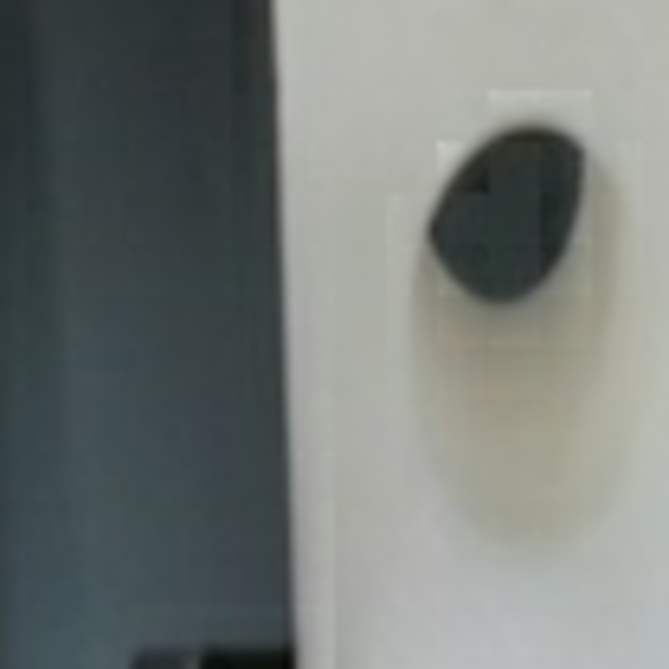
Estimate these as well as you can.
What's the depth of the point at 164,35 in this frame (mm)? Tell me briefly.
Approximately 168 mm.

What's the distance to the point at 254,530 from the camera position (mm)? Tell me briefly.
Roughly 185 mm from the viewpoint.

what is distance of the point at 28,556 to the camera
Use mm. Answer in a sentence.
The depth is 188 mm.

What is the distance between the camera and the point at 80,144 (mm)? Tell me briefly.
Roughly 173 mm.

